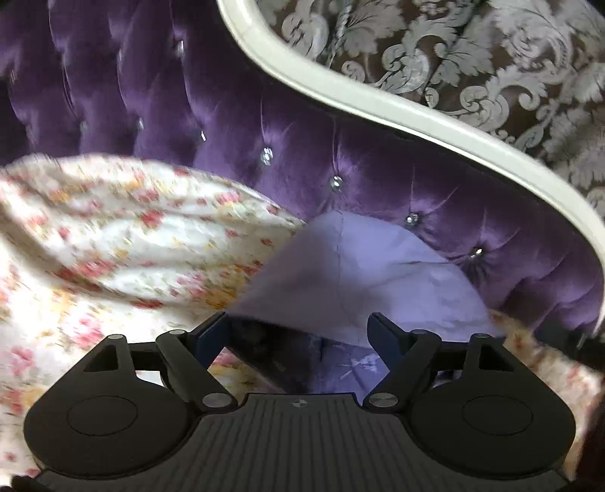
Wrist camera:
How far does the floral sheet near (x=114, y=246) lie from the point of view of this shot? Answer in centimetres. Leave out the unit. 20
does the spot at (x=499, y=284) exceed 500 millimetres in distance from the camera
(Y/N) N
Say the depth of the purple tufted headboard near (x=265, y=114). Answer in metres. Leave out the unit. 0.30
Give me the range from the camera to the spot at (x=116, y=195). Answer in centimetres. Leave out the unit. 25
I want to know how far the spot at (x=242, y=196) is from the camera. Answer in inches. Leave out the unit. 12
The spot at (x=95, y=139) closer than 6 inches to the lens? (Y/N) N
